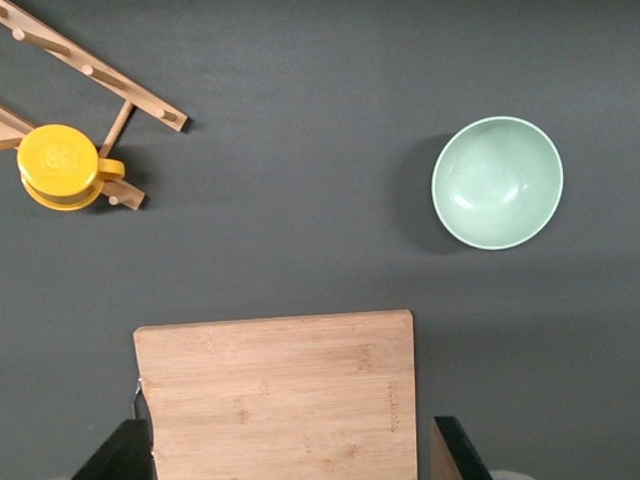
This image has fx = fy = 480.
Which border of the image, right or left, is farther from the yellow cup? Right
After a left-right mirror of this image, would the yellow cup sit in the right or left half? Right
